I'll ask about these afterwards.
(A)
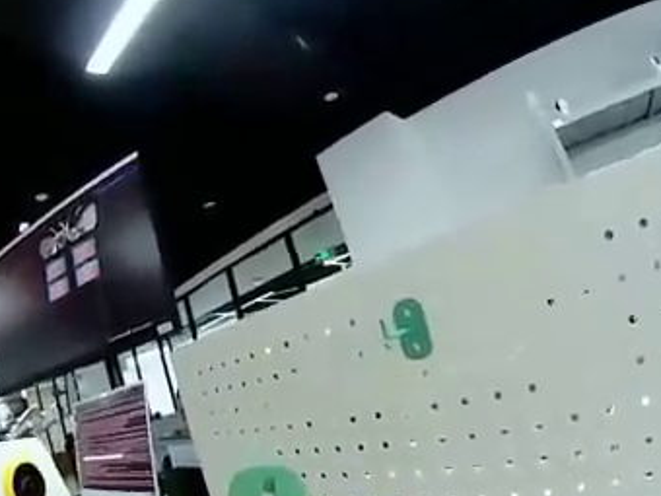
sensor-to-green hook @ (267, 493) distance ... 10.8 cm
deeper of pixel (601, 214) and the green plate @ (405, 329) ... the green plate @ (405, 329)
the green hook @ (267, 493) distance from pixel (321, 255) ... 401.3 cm
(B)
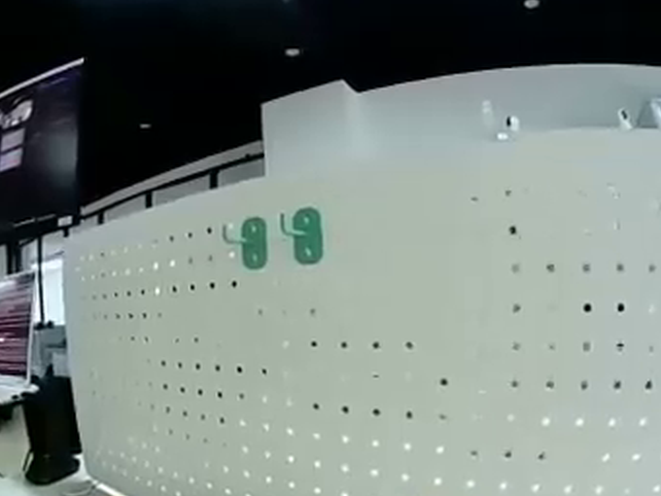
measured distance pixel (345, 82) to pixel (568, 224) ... 307.3 cm
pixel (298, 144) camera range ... 308.2 cm
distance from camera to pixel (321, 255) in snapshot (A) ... 412.0 cm
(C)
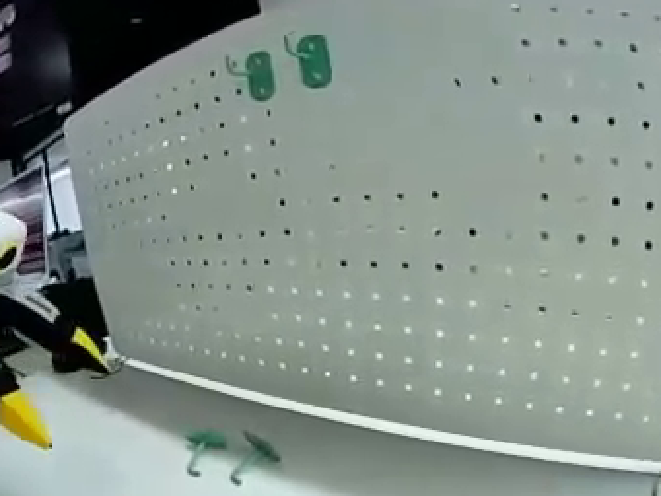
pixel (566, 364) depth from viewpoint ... 25.8 cm
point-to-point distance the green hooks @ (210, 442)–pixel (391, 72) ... 34.6 cm
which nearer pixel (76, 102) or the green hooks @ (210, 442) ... the green hooks @ (210, 442)
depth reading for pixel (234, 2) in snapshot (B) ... 219.0 cm
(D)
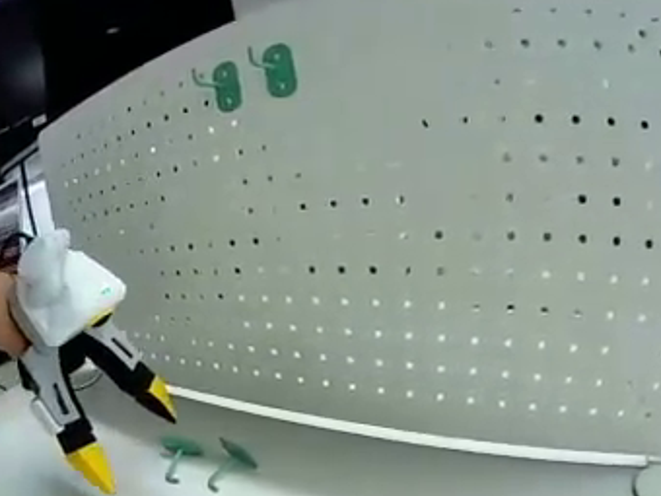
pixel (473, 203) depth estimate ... 26.9 cm
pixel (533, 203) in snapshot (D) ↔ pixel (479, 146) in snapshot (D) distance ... 5.1 cm
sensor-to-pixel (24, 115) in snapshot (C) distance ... 57.6 cm
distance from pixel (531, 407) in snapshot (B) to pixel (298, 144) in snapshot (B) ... 299.7 cm
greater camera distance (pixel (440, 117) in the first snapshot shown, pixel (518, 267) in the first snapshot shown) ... pixel (440, 117) in the first snapshot shown
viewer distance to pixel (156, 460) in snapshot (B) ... 39.2 cm
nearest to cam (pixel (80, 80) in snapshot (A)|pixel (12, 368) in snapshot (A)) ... pixel (12, 368) in snapshot (A)
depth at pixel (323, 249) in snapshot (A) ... 409.4 cm
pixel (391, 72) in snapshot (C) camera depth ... 27.5 cm
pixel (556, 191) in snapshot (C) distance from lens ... 24.2 cm
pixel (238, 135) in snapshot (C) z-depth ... 34.7 cm
